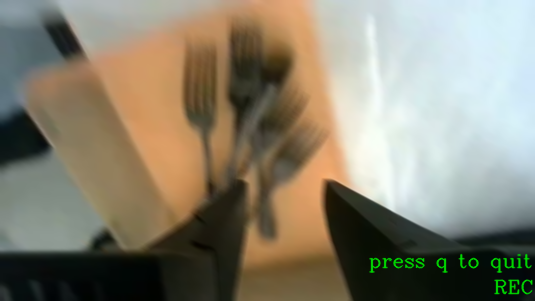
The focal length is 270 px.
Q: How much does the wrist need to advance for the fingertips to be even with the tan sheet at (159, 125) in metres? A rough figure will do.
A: 0.14
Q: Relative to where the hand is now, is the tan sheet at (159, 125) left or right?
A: left
